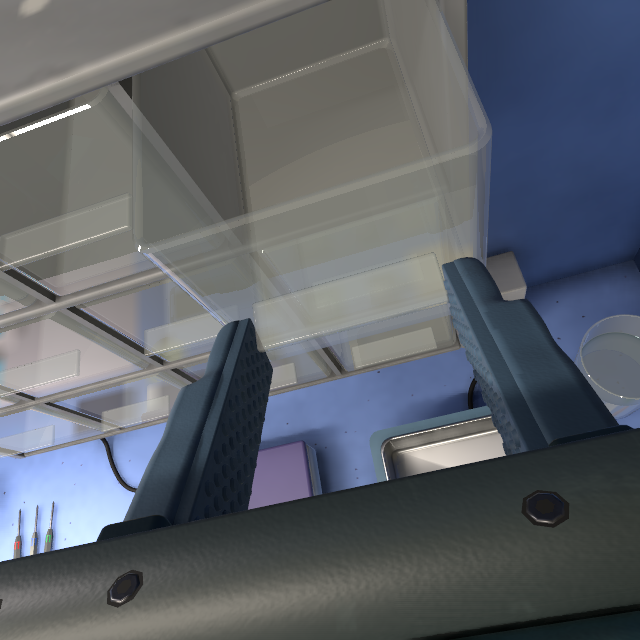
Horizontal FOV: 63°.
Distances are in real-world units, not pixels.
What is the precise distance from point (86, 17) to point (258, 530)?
0.158m

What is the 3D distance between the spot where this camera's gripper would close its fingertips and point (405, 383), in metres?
0.544

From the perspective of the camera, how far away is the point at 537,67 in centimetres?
36.8

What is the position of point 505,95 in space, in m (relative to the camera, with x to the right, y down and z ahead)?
(0.139, -0.168, 0.386)

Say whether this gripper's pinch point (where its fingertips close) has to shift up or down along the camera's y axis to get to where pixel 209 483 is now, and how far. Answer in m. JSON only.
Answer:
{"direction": "down", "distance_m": 0.031}

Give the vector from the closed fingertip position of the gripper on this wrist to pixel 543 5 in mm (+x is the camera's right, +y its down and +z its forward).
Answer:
(131, -198, 173)

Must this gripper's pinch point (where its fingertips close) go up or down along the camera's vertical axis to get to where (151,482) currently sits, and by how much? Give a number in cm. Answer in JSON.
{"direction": "down", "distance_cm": 3.1}

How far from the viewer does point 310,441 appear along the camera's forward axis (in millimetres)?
683

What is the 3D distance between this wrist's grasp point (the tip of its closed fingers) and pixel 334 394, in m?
0.557

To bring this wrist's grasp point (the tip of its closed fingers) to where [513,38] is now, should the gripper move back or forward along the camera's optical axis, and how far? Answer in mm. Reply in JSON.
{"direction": "forward", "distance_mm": 191}

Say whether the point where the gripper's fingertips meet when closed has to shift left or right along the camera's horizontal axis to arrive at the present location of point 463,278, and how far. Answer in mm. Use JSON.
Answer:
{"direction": "right", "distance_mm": 27}

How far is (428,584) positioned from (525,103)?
1.382 feet

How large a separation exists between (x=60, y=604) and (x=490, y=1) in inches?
14.53

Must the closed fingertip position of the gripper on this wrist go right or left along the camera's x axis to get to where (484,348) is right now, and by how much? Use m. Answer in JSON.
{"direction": "right", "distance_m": 0.024}

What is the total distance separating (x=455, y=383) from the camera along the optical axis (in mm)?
662

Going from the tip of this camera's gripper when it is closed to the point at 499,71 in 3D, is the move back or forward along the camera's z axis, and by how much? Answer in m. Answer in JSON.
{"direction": "forward", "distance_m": 0.213}

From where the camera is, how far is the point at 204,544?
0.066 metres

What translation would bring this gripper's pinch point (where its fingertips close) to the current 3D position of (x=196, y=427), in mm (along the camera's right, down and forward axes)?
(-36, 23, -42)

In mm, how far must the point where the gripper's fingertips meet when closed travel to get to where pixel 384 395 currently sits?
543

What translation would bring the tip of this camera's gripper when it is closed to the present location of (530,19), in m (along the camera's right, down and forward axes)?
(0.126, -0.194, 0.180)
